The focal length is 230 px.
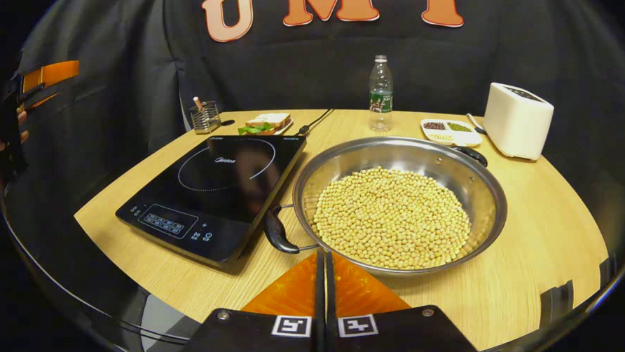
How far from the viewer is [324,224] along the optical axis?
0.973ft

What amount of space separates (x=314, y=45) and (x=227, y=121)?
474 millimetres

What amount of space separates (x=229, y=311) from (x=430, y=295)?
0.708ft

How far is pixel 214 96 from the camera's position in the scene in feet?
3.313

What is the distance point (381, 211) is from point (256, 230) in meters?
0.180

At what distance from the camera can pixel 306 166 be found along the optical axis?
322 mm

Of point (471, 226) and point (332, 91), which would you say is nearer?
point (471, 226)

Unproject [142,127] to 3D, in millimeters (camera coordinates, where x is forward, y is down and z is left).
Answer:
(903, -257, 897)

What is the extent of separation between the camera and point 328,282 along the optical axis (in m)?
0.109

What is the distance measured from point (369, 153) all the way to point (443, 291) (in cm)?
27.6

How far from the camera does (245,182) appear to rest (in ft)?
1.104

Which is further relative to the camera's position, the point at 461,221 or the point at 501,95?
the point at 501,95

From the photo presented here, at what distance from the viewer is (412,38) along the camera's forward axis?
2.040 feet

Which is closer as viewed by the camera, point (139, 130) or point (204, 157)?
point (204, 157)

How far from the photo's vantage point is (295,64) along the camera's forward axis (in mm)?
807

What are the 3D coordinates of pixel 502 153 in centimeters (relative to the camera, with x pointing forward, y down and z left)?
(40.2, -5.0, -46.1)

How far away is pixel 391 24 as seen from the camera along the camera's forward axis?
0.610 m
